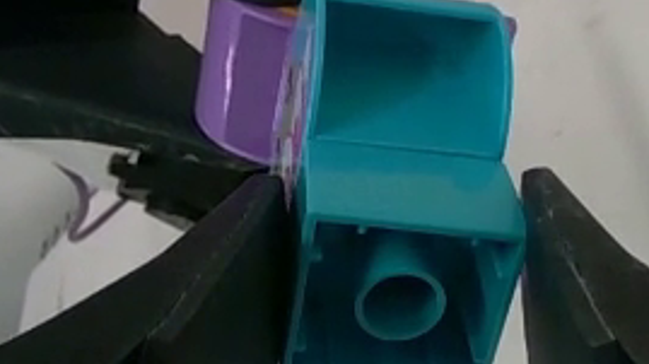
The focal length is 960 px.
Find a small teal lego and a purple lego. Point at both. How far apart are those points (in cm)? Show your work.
Small teal lego: pixel (396, 95), depth ≈ 15.1 cm
Purple lego: pixel (247, 37), depth ≈ 18.4 cm
Gap in the image plane ≈ 3.2 cm
Depth gap = 18.4 - 15.1 = 3.3 cm
Total distance = √(gap in the image plane² + depth gap²) = √(3.2² + 3.3²) = 4.6 cm
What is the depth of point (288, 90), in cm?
17.3
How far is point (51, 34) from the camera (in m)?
0.226
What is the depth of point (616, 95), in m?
0.484
